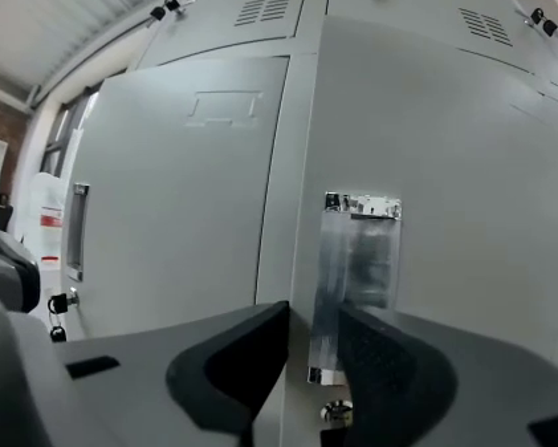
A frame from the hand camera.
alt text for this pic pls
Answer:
Robot gripper facing the doors of a grey metal locker.
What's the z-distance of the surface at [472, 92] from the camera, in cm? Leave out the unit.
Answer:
10.3
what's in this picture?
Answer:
A gripper with black fingertips is in front of grey metal locker doors with recessed handles, locks and hanging keys.
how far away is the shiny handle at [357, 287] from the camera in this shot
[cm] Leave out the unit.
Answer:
10.8
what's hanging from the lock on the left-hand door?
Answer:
Black-headed keys.
